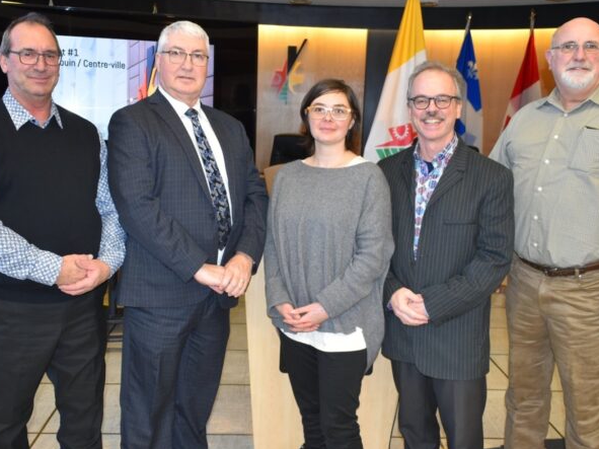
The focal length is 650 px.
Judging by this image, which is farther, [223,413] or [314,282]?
[223,413]

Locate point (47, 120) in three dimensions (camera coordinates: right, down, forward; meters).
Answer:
(-0.81, -0.34, 2.08)

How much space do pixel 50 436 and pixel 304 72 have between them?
6757mm

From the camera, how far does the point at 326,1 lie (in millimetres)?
8153

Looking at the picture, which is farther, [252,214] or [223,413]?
[223,413]

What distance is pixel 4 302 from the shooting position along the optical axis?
2.03 metres

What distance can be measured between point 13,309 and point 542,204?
1.78m

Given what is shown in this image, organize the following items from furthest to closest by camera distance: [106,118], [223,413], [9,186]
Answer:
[106,118] > [223,413] > [9,186]

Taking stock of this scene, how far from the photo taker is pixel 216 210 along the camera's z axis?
2.18m

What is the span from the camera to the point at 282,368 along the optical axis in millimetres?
2313

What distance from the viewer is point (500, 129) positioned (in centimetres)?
882

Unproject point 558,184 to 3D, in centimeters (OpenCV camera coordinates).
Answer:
(89, -14, 224)

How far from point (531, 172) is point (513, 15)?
21.5 ft

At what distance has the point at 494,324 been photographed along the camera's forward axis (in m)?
5.10

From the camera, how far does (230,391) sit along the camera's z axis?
12.2 feet

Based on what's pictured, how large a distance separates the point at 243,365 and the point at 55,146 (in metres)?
2.42

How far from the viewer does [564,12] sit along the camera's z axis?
312 inches

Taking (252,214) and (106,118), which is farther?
(106,118)

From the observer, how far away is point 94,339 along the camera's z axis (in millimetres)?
2242

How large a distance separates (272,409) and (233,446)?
65 cm

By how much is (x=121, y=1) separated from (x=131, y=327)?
666 cm

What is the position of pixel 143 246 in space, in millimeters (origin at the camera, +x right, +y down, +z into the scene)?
(-508, 72, 2119)

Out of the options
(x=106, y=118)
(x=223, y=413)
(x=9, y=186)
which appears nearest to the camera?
(x=9, y=186)
